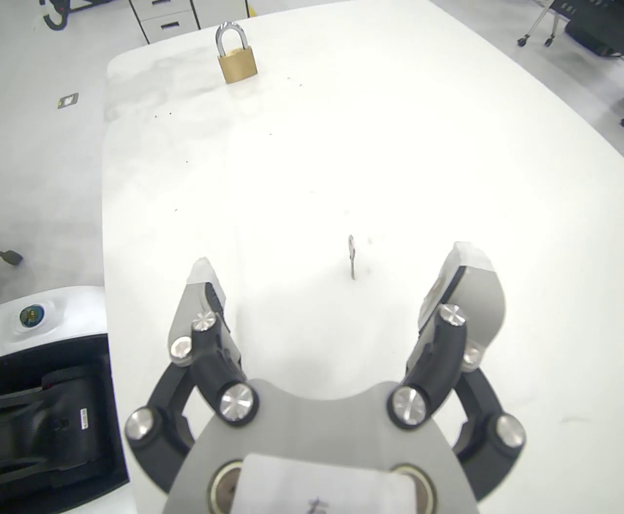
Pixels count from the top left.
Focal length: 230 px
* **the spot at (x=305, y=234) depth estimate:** 20.4 cm
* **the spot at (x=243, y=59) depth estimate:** 29.0 cm
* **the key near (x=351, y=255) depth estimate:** 19.5 cm
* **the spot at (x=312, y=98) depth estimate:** 28.5 cm
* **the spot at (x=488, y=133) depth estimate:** 26.5 cm
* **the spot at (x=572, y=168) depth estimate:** 24.5 cm
